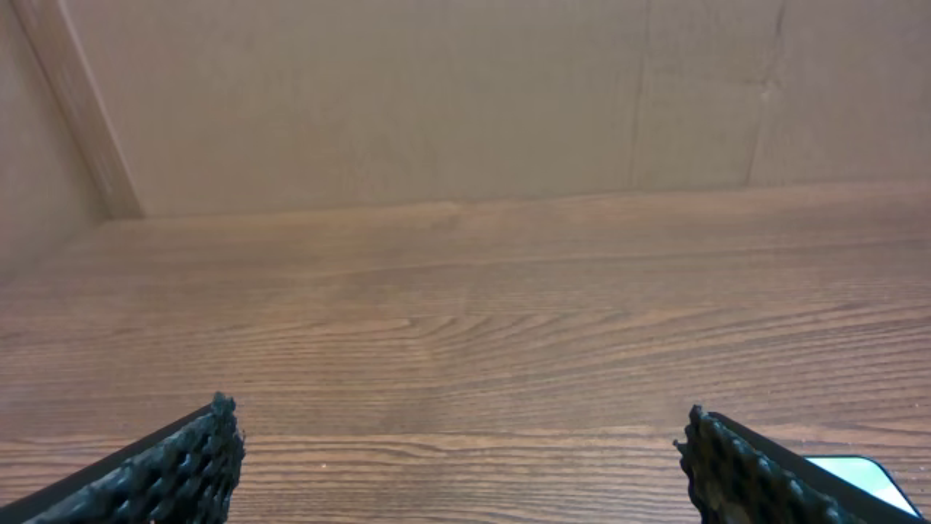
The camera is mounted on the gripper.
[request] how far do the fingers have to go forward to get to the phone
Reply in plain English.
[reply] Around 6.1 cm to go.
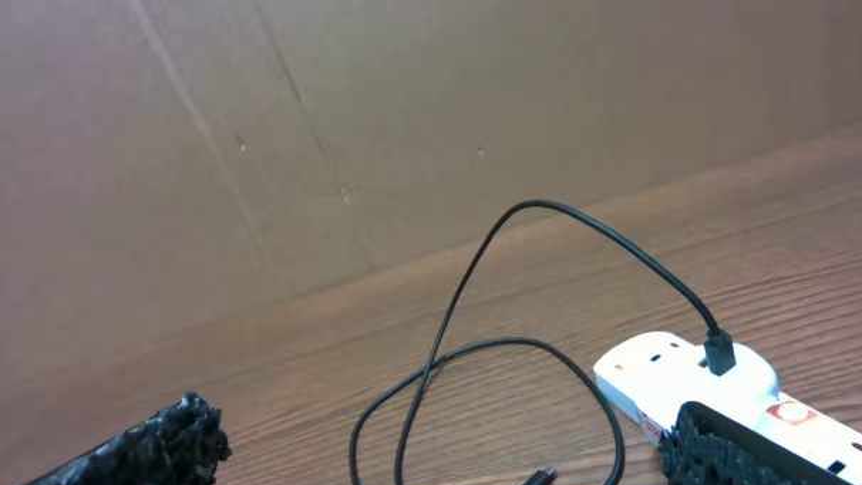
[request] how far do the fingers have to go forward to get to the white power strip
Reply in plain English.
[reply] Around 15.8 cm to go.
